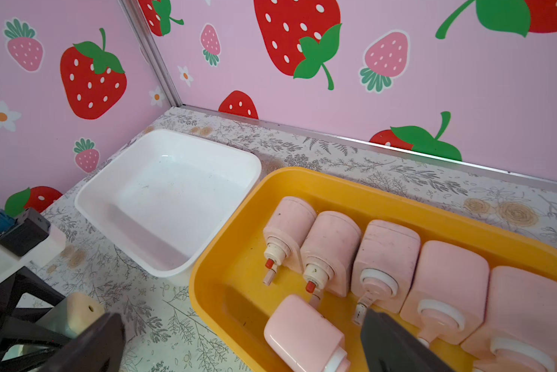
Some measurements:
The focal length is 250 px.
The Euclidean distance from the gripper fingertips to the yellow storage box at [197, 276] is 10 in.
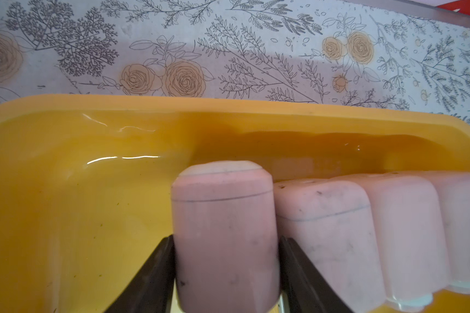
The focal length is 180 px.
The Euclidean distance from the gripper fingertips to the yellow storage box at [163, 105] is 3 in.
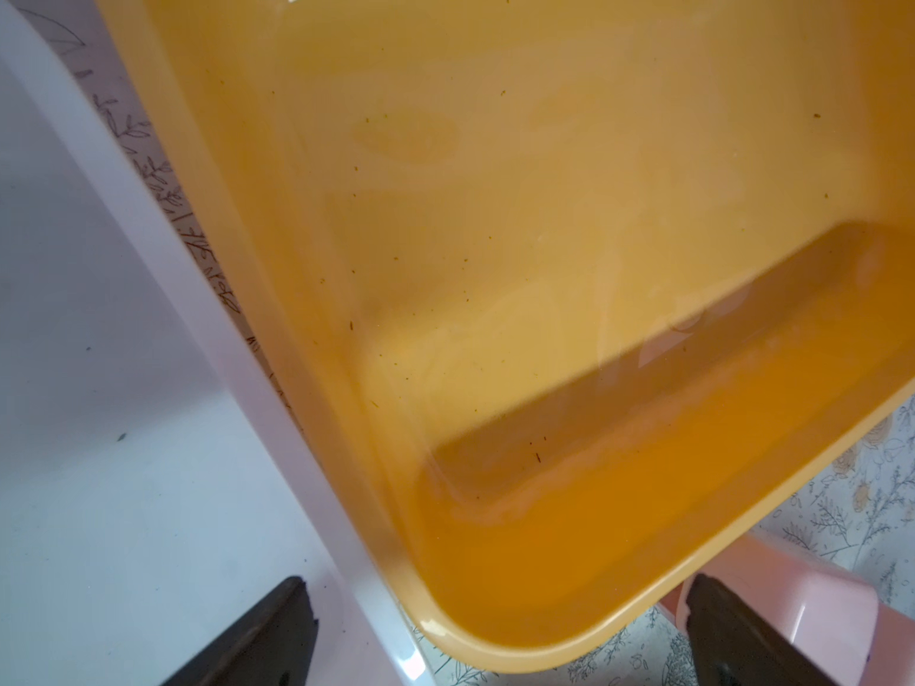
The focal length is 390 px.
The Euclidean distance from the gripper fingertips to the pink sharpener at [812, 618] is 6 in.
